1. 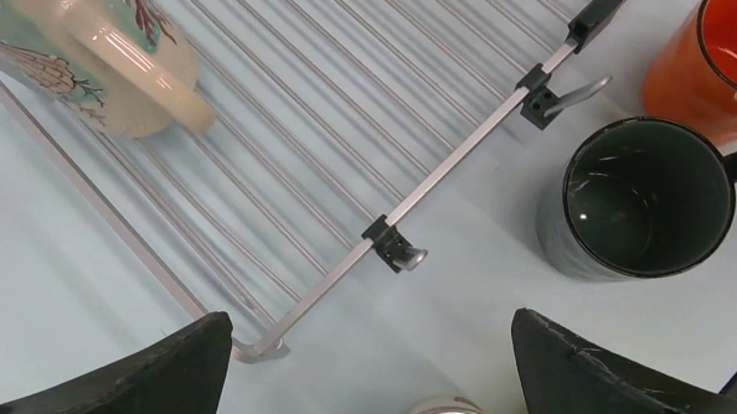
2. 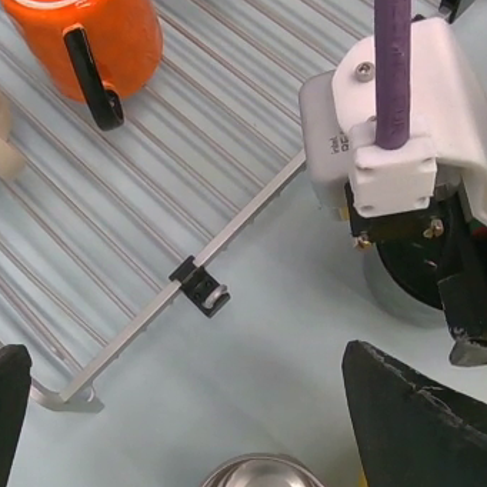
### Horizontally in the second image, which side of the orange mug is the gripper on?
right

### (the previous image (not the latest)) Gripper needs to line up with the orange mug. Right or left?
right

